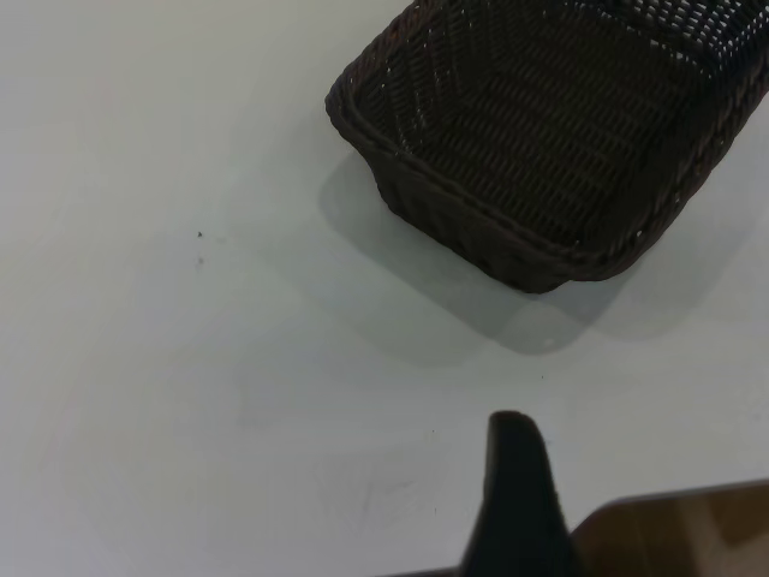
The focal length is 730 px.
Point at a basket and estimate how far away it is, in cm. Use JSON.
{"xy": [541, 132], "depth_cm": 52.6}
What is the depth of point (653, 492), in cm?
42.1
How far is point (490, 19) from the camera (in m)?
0.525
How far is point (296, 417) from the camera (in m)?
0.439
